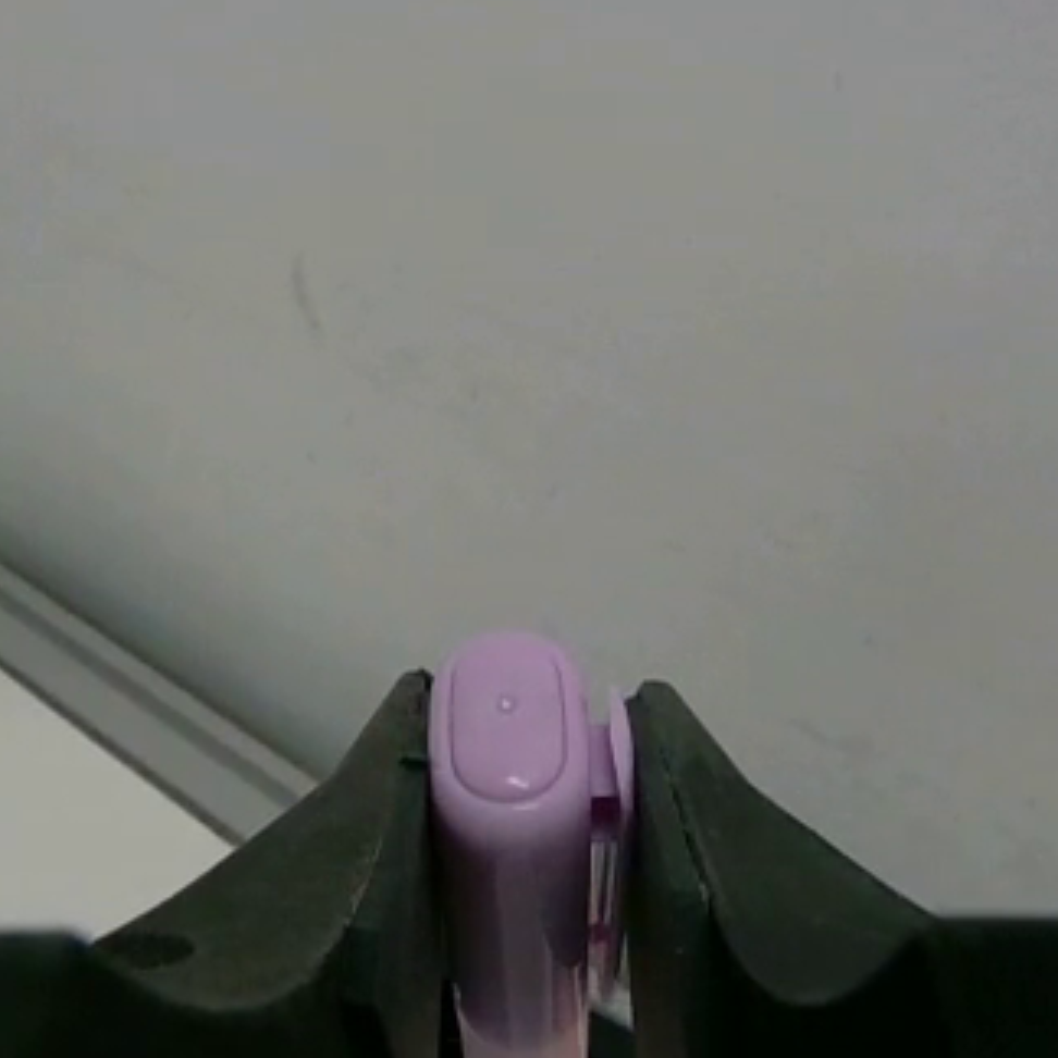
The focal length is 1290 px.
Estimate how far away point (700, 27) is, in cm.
30.5
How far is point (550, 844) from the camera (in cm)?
11.3
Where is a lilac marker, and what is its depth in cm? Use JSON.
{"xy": [527, 785], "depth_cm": 11.2}
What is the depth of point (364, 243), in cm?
41.3
